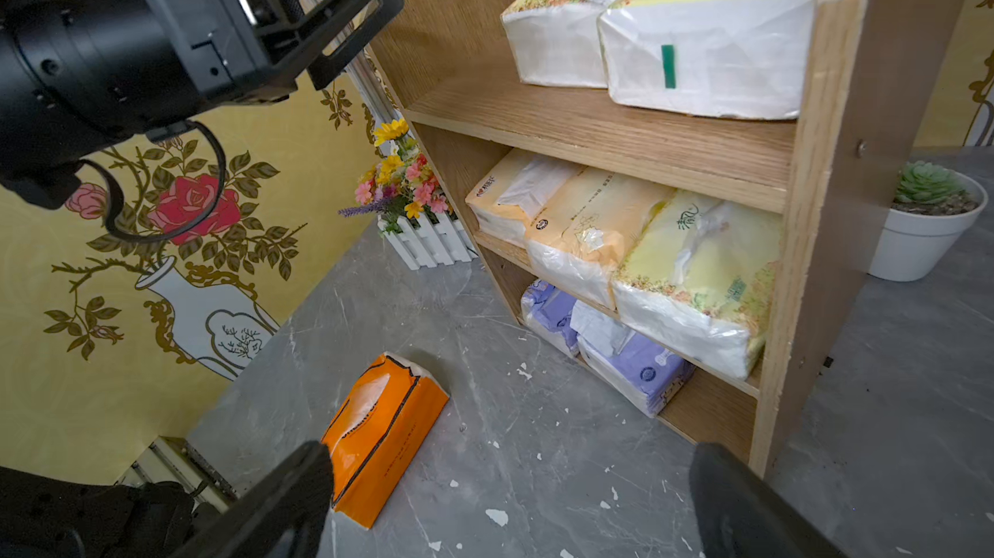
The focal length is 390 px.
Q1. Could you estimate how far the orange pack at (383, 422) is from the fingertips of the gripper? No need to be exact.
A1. 39 centimeters

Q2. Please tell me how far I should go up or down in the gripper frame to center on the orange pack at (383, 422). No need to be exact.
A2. down 27 centimeters

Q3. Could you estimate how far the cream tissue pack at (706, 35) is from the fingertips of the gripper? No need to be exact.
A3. 17 centimeters

